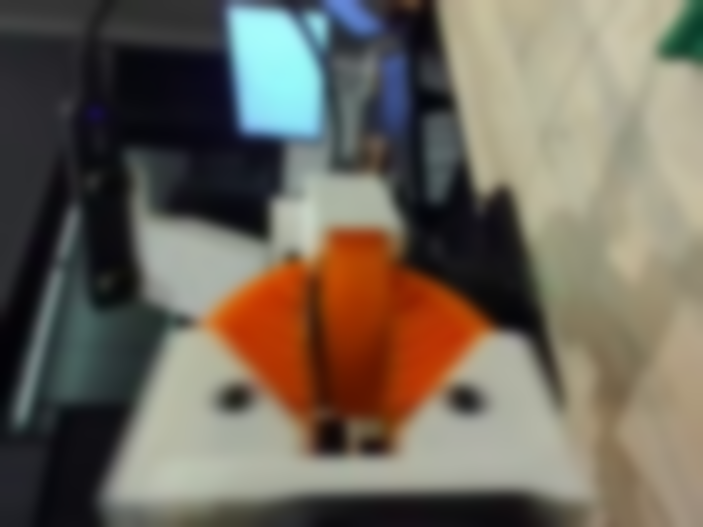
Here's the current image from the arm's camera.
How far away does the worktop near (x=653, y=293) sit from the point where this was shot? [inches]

11.0 in

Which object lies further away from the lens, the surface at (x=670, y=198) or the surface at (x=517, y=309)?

The surface at (x=517, y=309)

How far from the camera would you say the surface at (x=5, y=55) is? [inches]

128.7 in

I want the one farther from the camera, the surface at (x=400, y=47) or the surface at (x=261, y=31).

The surface at (x=261, y=31)

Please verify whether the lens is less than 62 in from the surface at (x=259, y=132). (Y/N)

N

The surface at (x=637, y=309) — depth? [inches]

11.5 in

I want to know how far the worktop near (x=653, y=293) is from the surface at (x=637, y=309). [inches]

0.6 in

